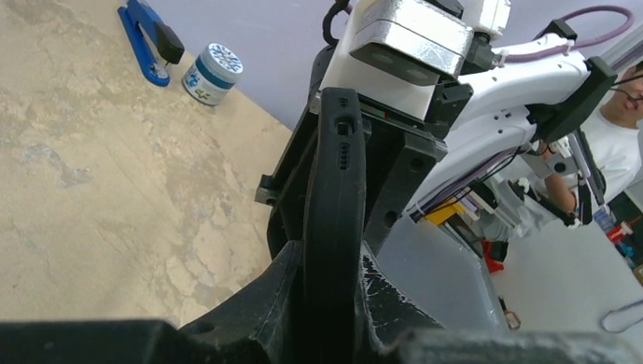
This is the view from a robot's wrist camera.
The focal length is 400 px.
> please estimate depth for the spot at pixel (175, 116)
55.7 cm
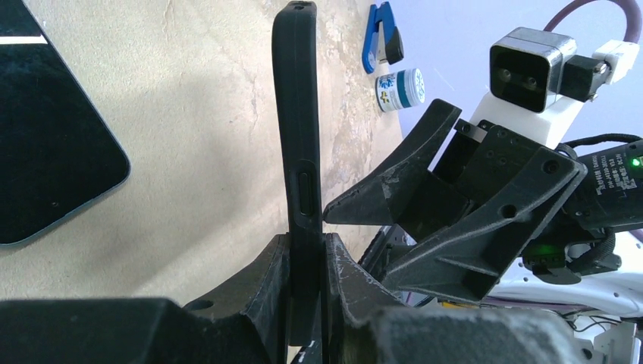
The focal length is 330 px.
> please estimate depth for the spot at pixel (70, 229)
16.2 cm
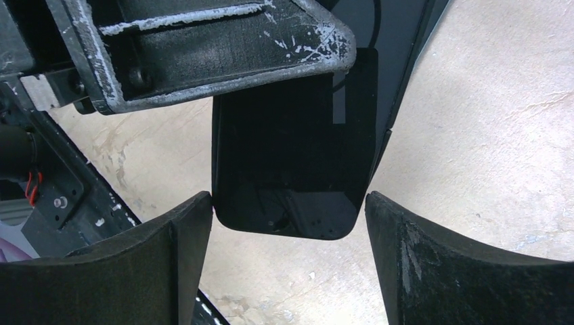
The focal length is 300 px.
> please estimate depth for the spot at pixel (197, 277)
12.6 cm
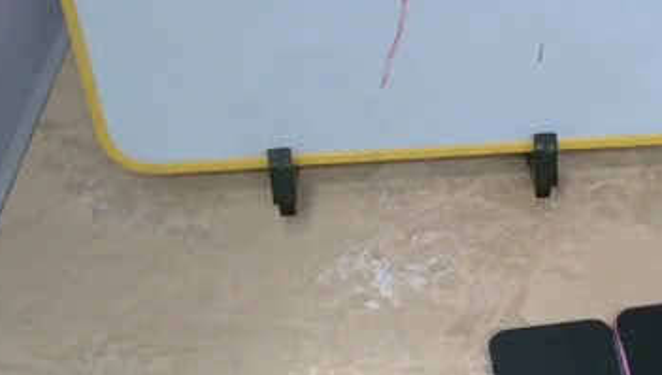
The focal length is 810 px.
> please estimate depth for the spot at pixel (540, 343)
41.9 cm
